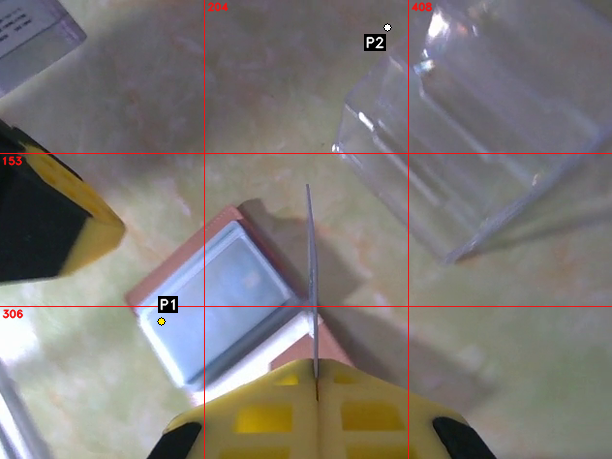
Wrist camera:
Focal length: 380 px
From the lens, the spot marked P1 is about 248 mm away.
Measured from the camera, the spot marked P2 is 252 mm away.
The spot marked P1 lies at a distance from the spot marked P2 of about 247 mm.
